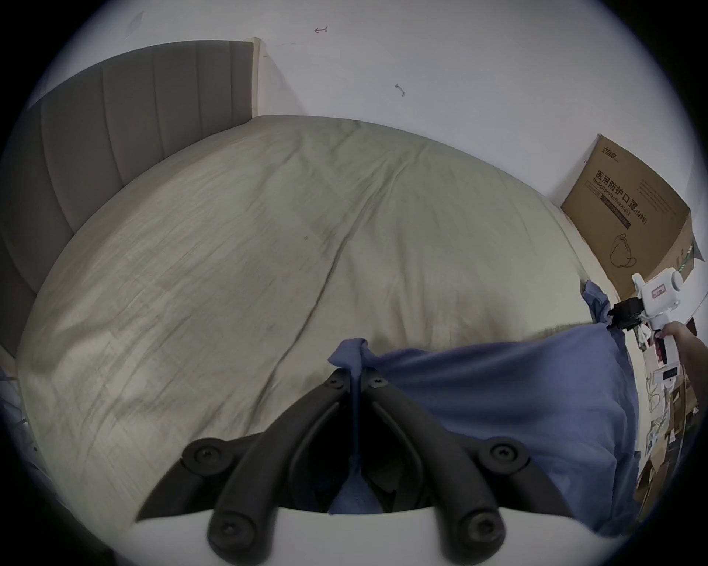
Question: Which of the surface at (508, 201) and the surface at (505, 137) is at the greater distance from the camera?
a. the surface at (508, 201)
b. the surface at (505, 137)
Answer: b. the surface at (505, 137)

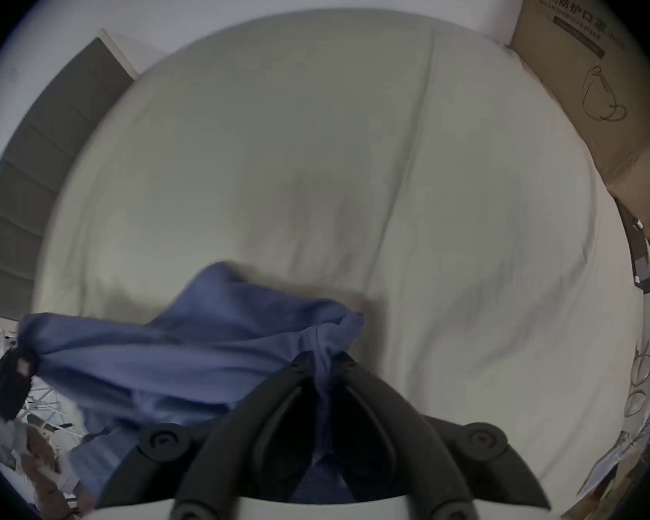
Question: Which of the surface at (226, 273) and the surface at (290, 145) is at the greater distance from the camera?
a. the surface at (290, 145)
b. the surface at (226, 273)
Answer: a. the surface at (290, 145)

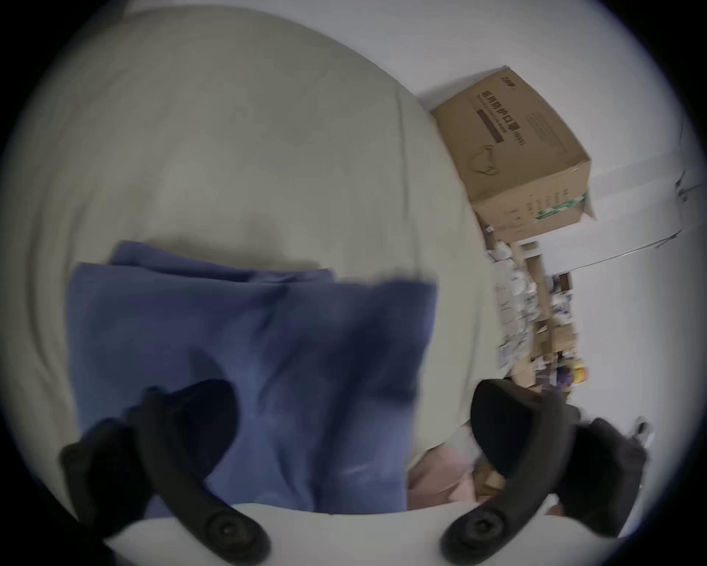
Question: Which of the surface at (484, 303) and the surface at (355, 184) is at the greater distance from the camera?
a. the surface at (355, 184)
b. the surface at (484, 303)
Answer: b. the surface at (484, 303)

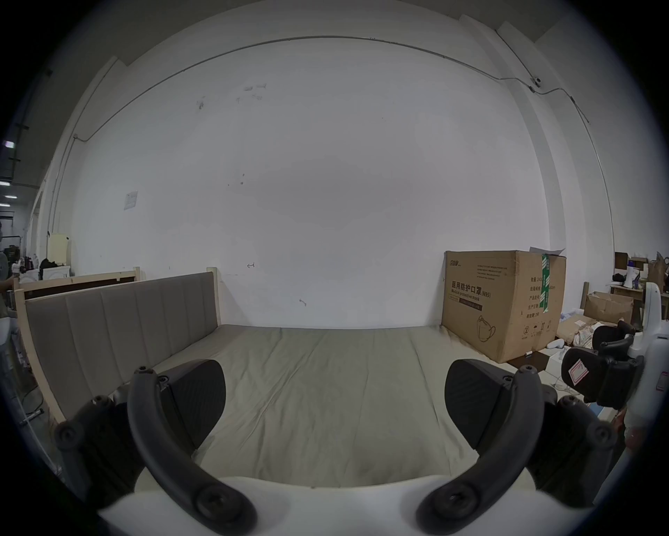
Question: Which of the surface at (430, 262) and the surface at (460, 388) is at the greater distance from the camera?
a. the surface at (430, 262)
b. the surface at (460, 388)
Answer: a. the surface at (430, 262)

